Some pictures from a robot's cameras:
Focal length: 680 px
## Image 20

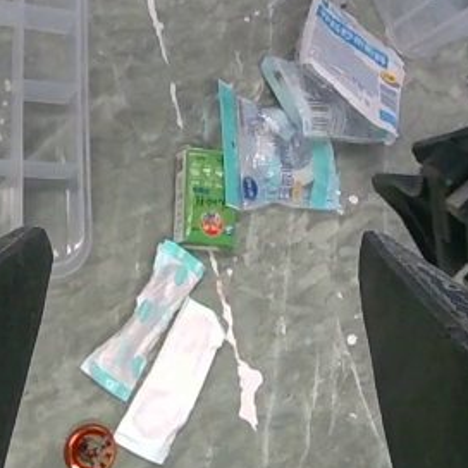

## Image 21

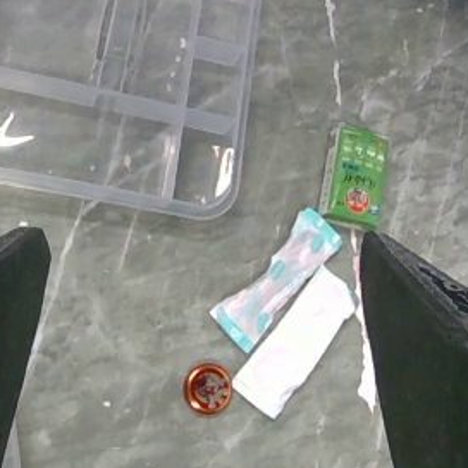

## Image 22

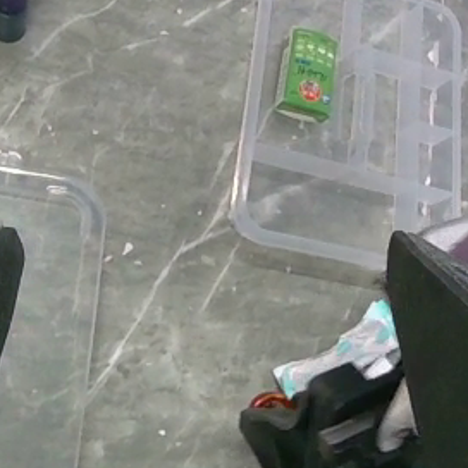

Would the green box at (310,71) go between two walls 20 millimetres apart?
nope
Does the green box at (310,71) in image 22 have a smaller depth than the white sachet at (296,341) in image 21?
nope
